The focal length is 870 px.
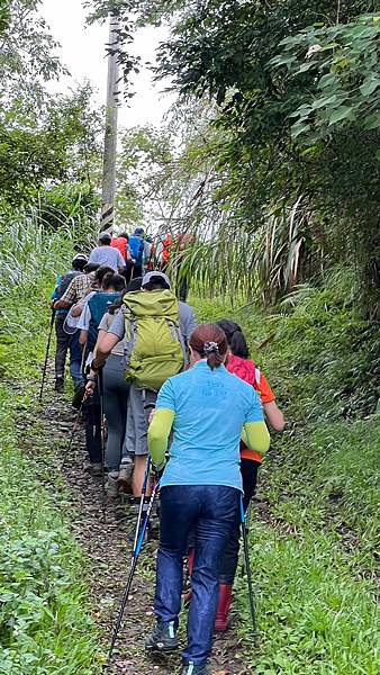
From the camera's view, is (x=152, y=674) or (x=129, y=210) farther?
(x=129, y=210)

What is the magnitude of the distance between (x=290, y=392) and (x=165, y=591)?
6.14 m

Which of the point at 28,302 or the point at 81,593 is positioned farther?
the point at 28,302

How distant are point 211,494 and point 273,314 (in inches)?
366

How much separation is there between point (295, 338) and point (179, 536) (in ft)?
26.3

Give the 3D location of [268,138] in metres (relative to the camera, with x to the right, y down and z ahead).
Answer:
(0.71, -1.81, 7.93)

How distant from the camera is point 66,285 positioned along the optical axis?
10164mm

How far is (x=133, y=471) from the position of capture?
666cm

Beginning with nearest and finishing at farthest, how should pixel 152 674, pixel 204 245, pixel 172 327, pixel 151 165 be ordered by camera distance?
pixel 152 674 < pixel 172 327 < pixel 204 245 < pixel 151 165

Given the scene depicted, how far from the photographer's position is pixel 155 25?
801 centimetres

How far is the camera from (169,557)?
430 cm

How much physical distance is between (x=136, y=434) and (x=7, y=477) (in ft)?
3.23

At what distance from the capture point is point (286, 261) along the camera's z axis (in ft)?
42.5

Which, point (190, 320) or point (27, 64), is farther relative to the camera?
point (27, 64)

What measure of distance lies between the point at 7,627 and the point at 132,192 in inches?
1055

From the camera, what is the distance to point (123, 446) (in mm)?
6965

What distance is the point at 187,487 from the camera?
414 centimetres

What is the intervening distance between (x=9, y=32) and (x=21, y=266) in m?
6.25

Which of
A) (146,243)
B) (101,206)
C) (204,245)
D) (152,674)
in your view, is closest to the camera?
(152,674)

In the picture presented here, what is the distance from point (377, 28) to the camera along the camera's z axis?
4.52 meters

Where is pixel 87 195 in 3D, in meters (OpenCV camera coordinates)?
(-2.35, -3.25, 19.91)

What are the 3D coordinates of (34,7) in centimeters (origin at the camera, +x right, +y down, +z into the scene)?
(-327, -693, 1827)

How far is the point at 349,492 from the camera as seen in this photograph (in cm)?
691
